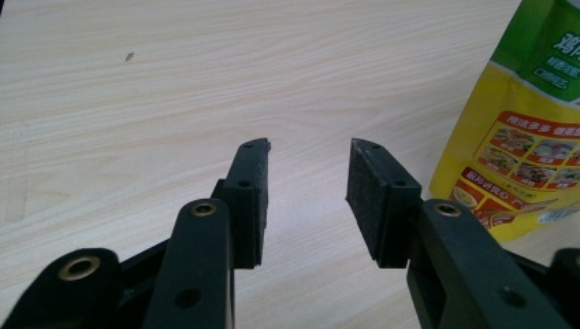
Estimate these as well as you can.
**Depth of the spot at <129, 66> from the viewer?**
10.6 inches

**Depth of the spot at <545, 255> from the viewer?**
7.4 inches

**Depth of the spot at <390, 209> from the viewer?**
3.1 inches

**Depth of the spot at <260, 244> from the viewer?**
3.3 inches

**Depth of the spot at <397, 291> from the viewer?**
6.6 inches

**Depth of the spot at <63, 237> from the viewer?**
6.6 inches

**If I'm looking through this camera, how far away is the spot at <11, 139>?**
8.2 inches

